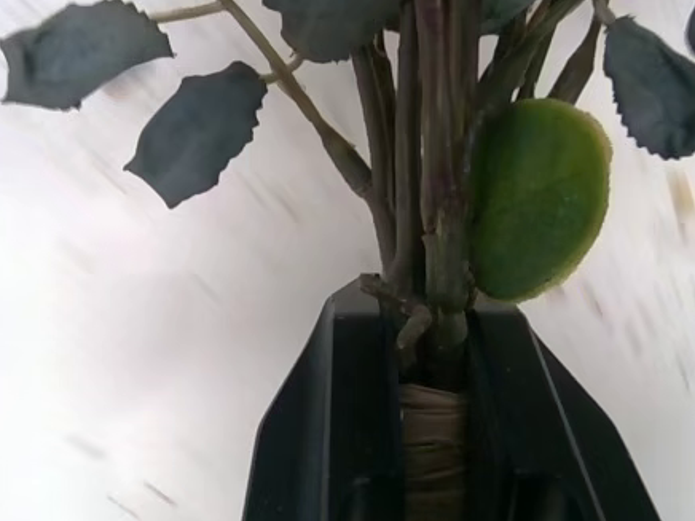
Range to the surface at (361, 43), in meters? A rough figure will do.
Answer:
0.08 m
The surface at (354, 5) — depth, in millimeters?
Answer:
81 mm
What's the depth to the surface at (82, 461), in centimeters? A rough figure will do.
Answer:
16 cm
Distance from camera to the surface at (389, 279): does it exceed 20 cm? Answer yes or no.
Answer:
No
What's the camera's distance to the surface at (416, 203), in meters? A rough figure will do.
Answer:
0.08 m
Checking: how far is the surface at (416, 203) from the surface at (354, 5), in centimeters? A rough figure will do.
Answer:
3 cm
